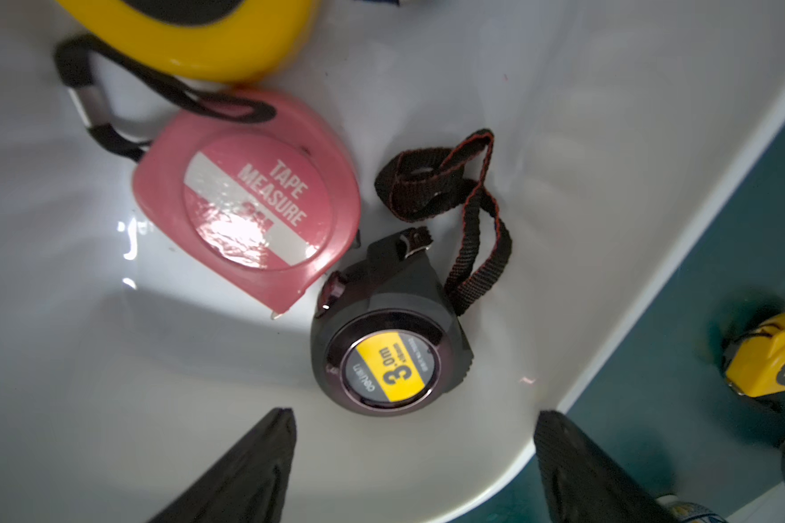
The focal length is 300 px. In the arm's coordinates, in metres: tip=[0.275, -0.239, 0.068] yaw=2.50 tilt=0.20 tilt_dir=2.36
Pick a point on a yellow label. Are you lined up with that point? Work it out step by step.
Yellow label: at (383, 351)
Going straight down, the gripper lands at: (406, 379)
Error right in the image ~ -0.007 m
Error up in the image ~ 0.013 m
Image right, in the arm's axes = (cos(yaw), sin(yaw)) = (cos(2.50), sin(2.50)) = (-0.801, 0.598)
Image up, in the arm's axes = (-sin(yaw), cos(yaw)) = (-0.598, -0.801)
Move = error right * image right + error up * image up = -0.007 * (-0.801, 0.598) + 0.013 * (-0.598, -0.801) = (-0.002, -0.015) m
Target = tip + move = (0.275, -0.239) + (-0.002, -0.015) = (0.273, -0.254) m
Length of the move = sqrt((-0.002)**2 + (-0.015)**2) = 0.015 m
Lined up (within 0.02 m)? 0.015 < 0.02, so yes
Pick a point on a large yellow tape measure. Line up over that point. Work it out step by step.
Large yellow tape measure: at (226, 41)
Going straight down, the gripper lands at: (406, 379)
Error right in the image ~ -0.036 m
Error up in the image ~ 0.099 m
Image right, in the arm's axes = (cos(yaw), sin(yaw)) = (cos(2.50), sin(2.50)) = (-0.801, 0.598)
Image up, in the arm's axes = (-sin(yaw), cos(yaw)) = (-0.598, -0.801)
Move = error right * image right + error up * image up = -0.036 * (-0.801, 0.598) + 0.099 * (-0.598, -0.801) = (-0.030, -0.101) m
Target = tip + move = (0.275, -0.239) + (-0.030, -0.101) = (0.245, -0.340) m
Length of the move = sqrt((-0.030)**2 + (-0.101)**2) = 0.105 m
Lined up before moving (within 0.02 m)? 0.105 >= 0.02, so no
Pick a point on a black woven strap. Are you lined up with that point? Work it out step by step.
Black woven strap: at (422, 182)
Going straight down, the gripper lands at: (406, 379)
Error right in the image ~ 0.012 m
Error up in the image ~ 0.061 m
Image right, in the arm's axes = (cos(yaw), sin(yaw)) = (cos(2.50), sin(2.50)) = (-0.801, 0.598)
Image up, in the arm's axes = (-sin(yaw), cos(yaw)) = (-0.598, -0.801)
Move = error right * image right + error up * image up = 0.012 * (-0.801, 0.598) + 0.061 * (-0.598, -0.801) = (-0.046, -0.042) m
Target = tip + move = (0.275, -0.239) + (-0.046, -0.042) = (0.229, -0.281) m
Length of the move = sqrt((-0.046)**2 + (-0.042)**2) = 0.062 m
Lined up (within 0.02 m)? 0.062 >= 0.02, so no
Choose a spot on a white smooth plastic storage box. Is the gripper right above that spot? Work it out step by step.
White smooth plastic storage box: at (635, 101)
Going straight down, the gripper lands at: (406, 379)
Error right in the image ~ 0.069 m
Error up in the image ~ 0.086 m
Image right, in the arm's axes = (cos(yaw), sin(yaw)) = (cos(2.50), sin(2.50)) = (-0.801, 0.598)
Image up, in the arm's axes = (-sin(yaw), cos(yaw)) = (-0.598, -0.801)
Move = error right * image right + error up * image up = 0.069 * (-0.801, 0.598) + 0.086 * (-0.598, -0.801) = (-0.107, -0.028) m
Target = tip + move = (0.275, -0.239) + (-0.107, -0.028) = (0.168, -0.267) m
Length of the move = sqrt((-0.107)**2 + (-0.028)**2) = 0.111 m
Lined up (within 0.02 m)? 0.111 >= 0.02, so no
